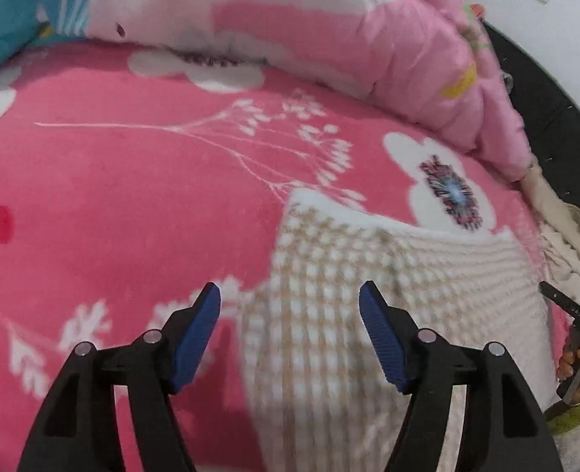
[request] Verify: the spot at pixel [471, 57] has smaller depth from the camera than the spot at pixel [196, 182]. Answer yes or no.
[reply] no
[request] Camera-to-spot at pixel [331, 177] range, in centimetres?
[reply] 25.6cm
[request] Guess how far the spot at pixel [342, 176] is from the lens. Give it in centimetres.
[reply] 26.3cm
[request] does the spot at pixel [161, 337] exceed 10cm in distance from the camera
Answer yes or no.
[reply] no
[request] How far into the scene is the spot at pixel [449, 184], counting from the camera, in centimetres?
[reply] 35.4cm
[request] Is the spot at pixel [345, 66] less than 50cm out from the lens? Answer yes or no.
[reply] yes
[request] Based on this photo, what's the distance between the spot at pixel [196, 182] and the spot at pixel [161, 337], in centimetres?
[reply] 15.0cm
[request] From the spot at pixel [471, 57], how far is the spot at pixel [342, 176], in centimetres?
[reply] 37.2cm
